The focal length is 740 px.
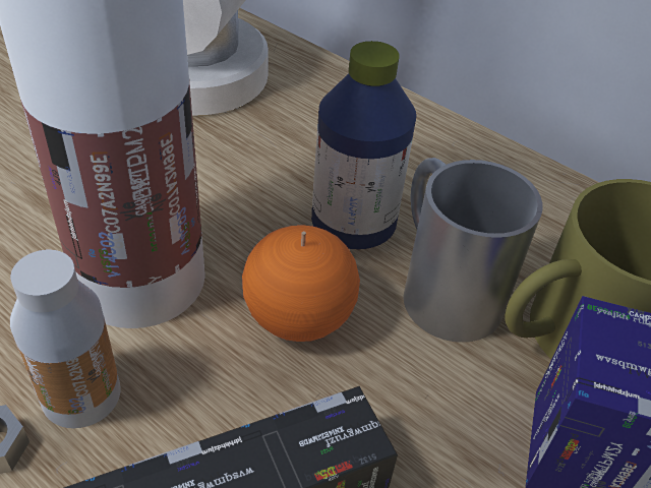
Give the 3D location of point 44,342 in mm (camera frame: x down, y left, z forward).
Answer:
(49, 139, 360)

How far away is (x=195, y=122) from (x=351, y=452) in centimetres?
34.6

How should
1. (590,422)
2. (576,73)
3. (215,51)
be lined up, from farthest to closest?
(576,73) → (215,51) → (590,422)

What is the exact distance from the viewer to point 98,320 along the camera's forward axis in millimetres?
376

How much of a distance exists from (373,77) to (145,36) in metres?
0.16

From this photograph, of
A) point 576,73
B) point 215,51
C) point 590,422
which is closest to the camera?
point 590,422

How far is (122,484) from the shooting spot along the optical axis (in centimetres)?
35.5

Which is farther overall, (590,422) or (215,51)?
(215,51)

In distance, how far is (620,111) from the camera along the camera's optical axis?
726 mm

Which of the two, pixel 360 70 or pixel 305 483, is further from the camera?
pixel 360 70

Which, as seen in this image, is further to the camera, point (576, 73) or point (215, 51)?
point (576, 73)

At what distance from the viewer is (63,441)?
409mm

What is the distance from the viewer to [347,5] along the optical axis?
2.874ft

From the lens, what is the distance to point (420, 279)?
46.0 cm

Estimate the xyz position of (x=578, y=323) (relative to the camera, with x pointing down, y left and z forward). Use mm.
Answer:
(41, -128, 381)

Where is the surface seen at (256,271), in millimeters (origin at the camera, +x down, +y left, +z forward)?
(17, 41, 434)

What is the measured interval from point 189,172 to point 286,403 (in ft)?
0.48

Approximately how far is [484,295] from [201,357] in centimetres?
17.6

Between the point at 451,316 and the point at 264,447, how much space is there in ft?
0.49

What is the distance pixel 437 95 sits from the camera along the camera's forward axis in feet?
2.82

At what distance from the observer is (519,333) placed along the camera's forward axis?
1.469 feet

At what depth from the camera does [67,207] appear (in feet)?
1.31

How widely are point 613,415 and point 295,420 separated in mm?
154
